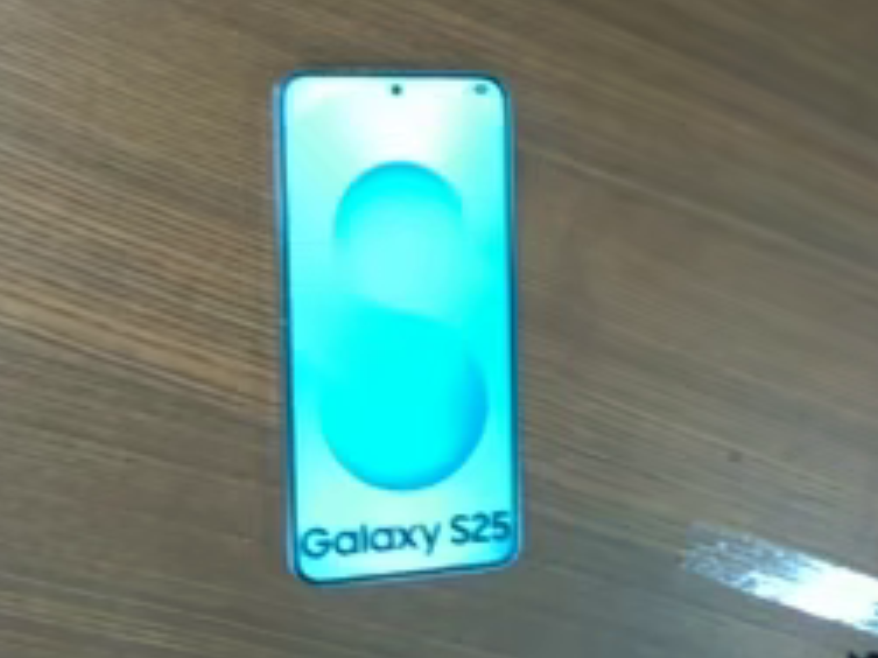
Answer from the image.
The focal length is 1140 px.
### width check, the phone vs 1.2 inches: is it wider
Yes.

### Give an estimate of the overall length of the phone. [inches]
5.7

